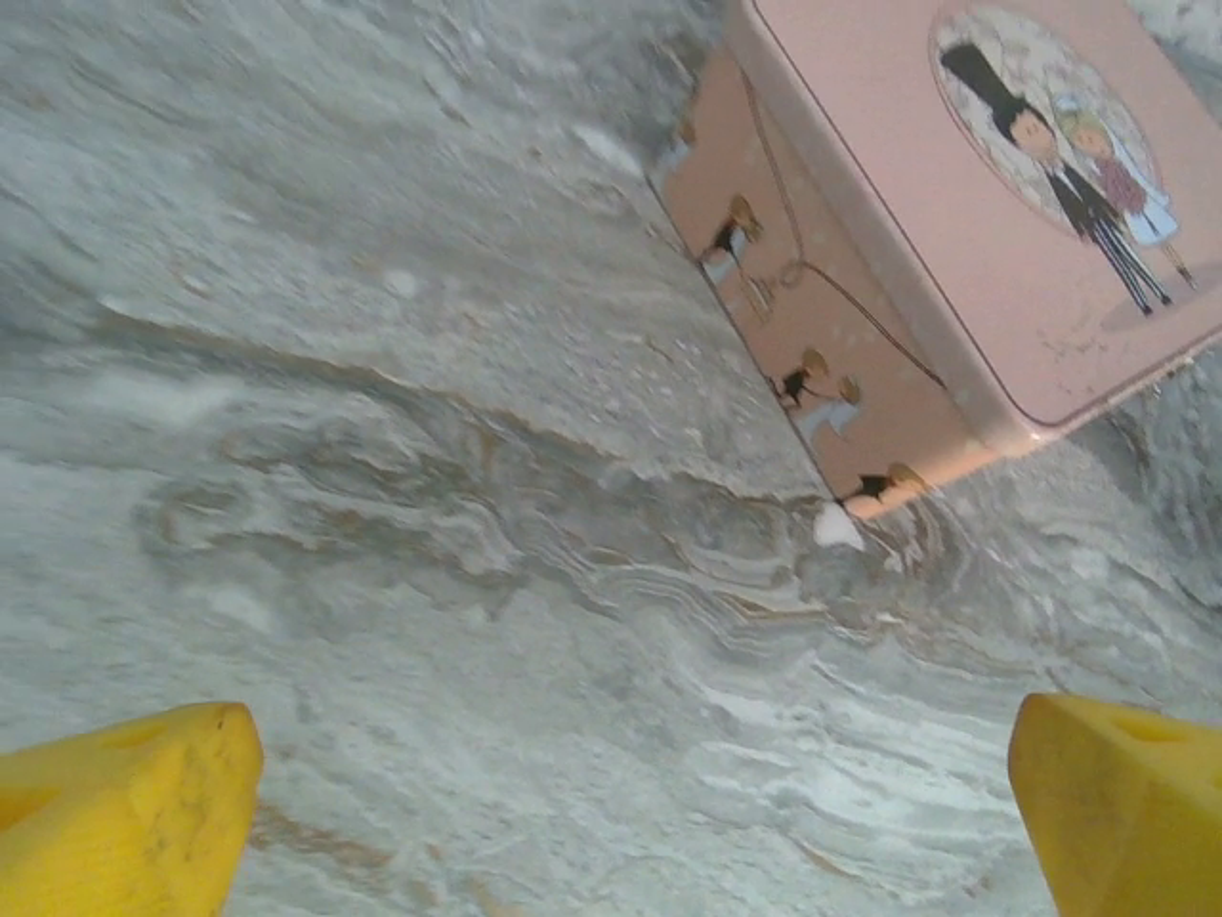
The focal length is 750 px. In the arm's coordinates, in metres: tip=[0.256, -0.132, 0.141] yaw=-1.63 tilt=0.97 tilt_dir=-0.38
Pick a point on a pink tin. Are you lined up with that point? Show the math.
Pink tin: pixel (917, 230)
Spot straight below the gripper: (422, 776)
Error right in the image ≈ 0.113 m
Error up in the image ≈ 0.150 m
Image right, in the arm's axes = (cos(yaw), sin(yaw)) = (cos(-1.63), sin(-1.63)) = (-0.059, -0.998)
Image up, in the arm's axes = (-sin(yaw), cos(yaw)) = (0.998, -0.059)
Move = error right × image right + error up × image up = 0.113 × (-0.059, -0.998) + 0.150 × (0.998, -0.059) = (0.143, -0.122) m
Target = tip + move = (0.256, -0.132) + (0.143, -0.122) = (0.399, -0.254) m
Distance to move = √(0.143² + (-0.122)²) = 0.188 m
Lined up (within 0.02 m)? 0.188 ≥ 0.02, so no
